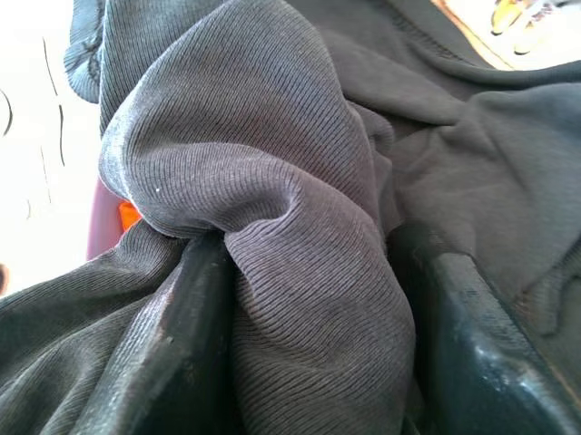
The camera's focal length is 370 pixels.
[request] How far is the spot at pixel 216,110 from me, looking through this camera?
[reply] Looking through the camera, the spot at pixel 216,110 is about 0.083m away.
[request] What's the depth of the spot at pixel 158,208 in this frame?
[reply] The camera's distance to the spot at pixel 158,208 comes out to 0.077m.
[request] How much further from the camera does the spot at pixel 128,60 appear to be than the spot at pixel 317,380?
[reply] Seen from the camera, the spot at pixel 128,60 lies further off than the spot at pixel 317,380 by about 0.033m.
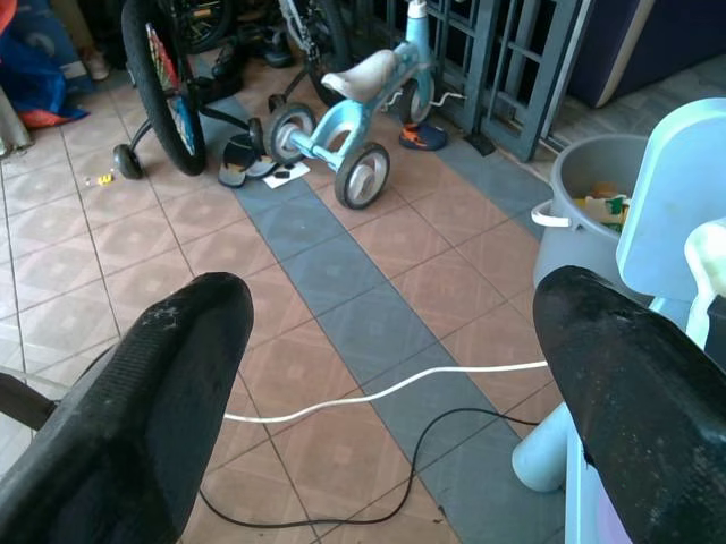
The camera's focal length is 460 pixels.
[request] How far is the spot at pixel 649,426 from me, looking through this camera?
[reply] Looking through the camera, the spot at pixel 649,426 is about 0.065m away.
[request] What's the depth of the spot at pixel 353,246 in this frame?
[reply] The camera's distance to the spot at pixel 353,246 comes out to 1.149m.
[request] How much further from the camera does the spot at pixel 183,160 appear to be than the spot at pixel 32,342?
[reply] Seen from the camera, the spot at pixel 183,160 lies further off than the spot at pixel 32,342 by about 0.169m.
